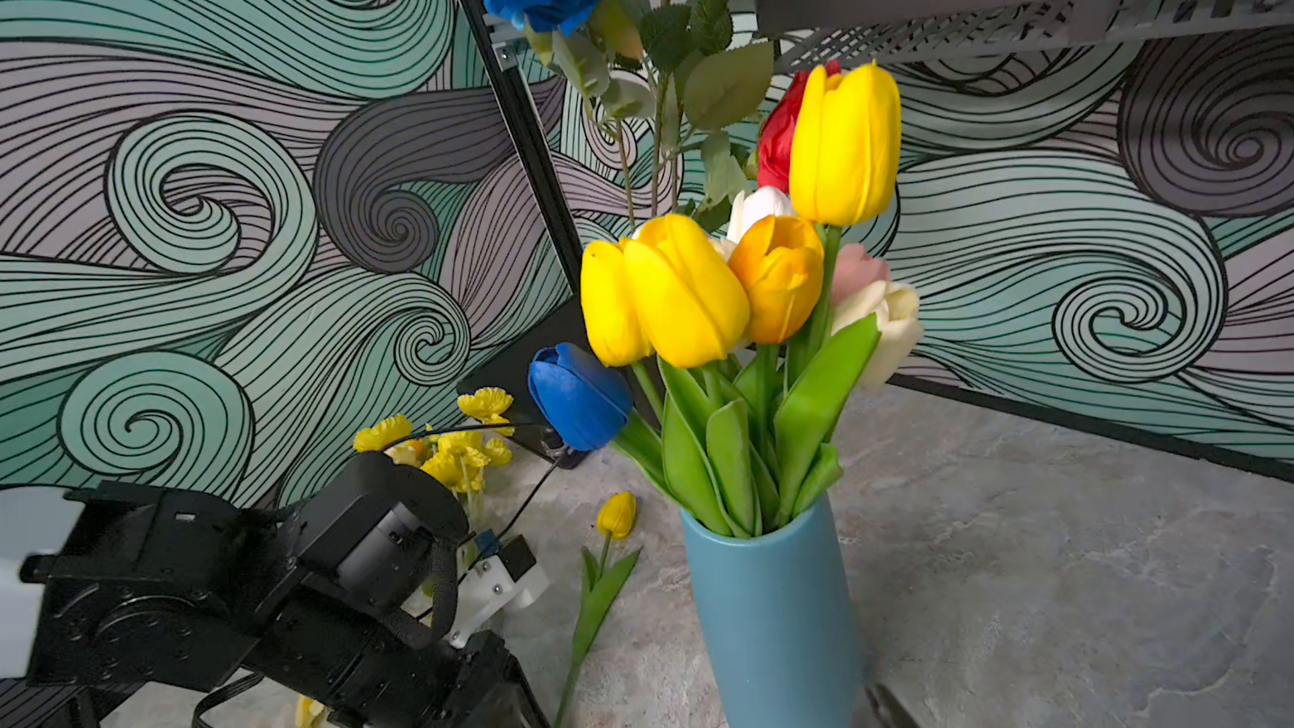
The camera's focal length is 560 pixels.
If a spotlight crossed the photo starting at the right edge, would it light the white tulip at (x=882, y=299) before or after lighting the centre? Before.
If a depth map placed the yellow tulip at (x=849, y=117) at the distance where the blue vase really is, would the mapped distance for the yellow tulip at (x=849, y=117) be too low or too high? Too high.
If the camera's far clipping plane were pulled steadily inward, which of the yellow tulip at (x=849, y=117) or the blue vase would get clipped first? The blue vase.
